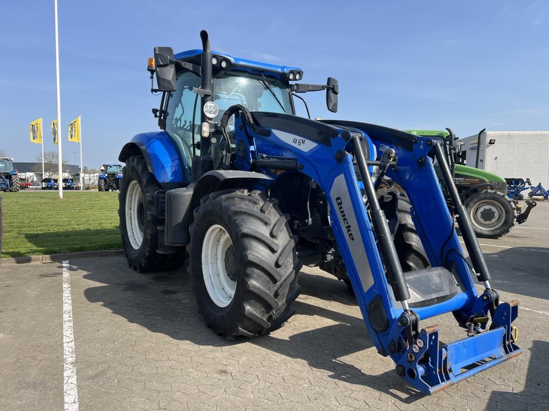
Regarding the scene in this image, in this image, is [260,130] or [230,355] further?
[260,130]

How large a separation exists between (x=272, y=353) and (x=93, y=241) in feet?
19.6

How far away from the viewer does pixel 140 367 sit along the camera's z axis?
3.22m

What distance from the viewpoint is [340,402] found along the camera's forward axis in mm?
2768

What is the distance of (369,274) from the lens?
10.2 ft

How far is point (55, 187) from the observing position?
148 feet

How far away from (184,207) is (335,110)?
2.70m

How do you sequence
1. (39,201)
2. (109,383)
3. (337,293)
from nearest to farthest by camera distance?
(109,383) < (337,293) < (39,201)

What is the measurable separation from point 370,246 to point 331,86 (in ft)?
11.4

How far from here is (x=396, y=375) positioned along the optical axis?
3.13 metres

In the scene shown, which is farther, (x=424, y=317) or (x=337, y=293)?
(x=337, y=293)

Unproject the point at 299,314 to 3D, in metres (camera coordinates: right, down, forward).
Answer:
(0.26, 1.15, 4.46)

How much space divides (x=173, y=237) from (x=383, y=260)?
234 centimetres

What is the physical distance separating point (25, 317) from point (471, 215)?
405 inches

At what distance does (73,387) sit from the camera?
9.64ft

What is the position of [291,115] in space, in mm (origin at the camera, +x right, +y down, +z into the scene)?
(161, -855, 4023)

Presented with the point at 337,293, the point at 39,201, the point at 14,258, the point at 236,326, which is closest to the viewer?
the point at 236,326

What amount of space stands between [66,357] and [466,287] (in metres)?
3.30

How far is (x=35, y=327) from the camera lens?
405 cm

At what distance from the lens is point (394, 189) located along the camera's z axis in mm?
5512

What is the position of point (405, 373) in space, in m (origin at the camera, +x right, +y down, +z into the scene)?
(0.87, 1.11, 2.79)

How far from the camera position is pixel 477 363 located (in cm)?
307

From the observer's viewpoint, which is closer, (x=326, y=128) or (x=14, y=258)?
(x=326, y=128)
